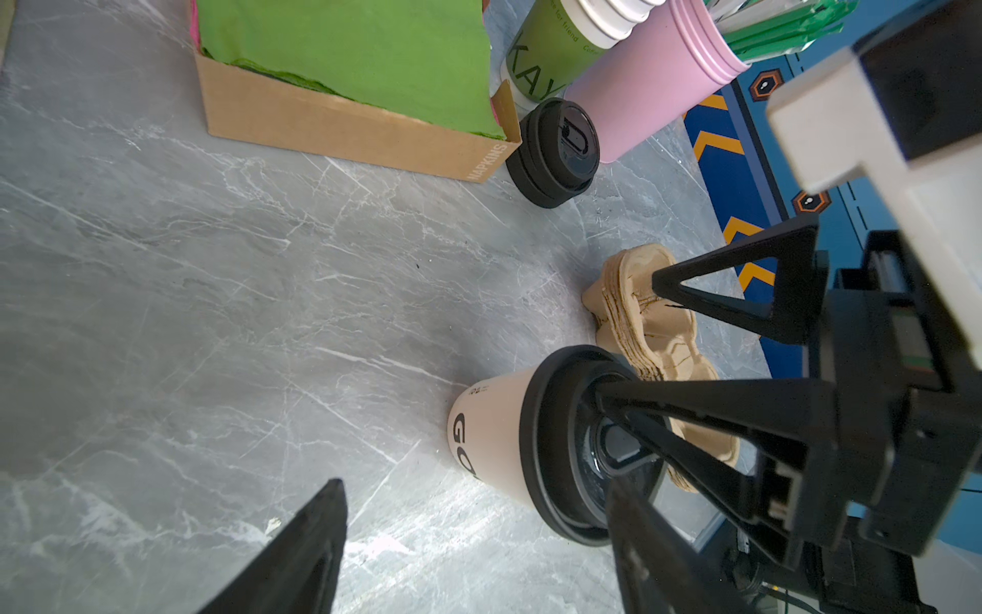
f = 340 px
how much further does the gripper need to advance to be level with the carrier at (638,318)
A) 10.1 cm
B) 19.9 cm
B
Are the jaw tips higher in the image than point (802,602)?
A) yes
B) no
A
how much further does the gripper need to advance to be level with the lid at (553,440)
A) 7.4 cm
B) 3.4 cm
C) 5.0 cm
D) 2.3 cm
C
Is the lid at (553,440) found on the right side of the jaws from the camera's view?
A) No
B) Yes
B
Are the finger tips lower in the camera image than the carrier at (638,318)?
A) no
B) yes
B
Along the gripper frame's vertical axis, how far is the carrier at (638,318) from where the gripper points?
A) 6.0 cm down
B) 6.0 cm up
A
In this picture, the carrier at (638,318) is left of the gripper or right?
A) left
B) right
B
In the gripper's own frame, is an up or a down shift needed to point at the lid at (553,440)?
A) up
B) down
B
